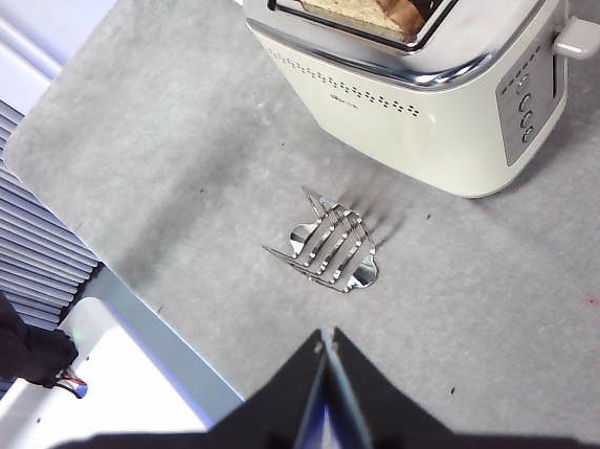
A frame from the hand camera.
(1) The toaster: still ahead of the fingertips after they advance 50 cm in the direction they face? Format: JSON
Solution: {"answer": false}
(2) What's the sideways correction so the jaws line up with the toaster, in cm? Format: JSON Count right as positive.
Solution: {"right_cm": 8}
